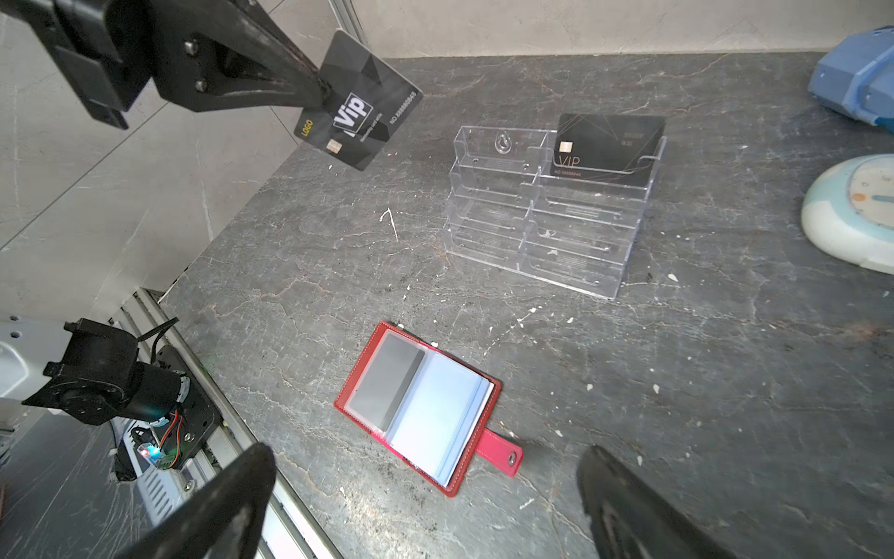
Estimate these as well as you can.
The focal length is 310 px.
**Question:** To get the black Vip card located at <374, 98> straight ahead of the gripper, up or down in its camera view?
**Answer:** up

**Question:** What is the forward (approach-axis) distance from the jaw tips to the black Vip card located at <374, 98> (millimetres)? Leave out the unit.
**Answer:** 153

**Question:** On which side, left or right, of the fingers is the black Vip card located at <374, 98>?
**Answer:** left

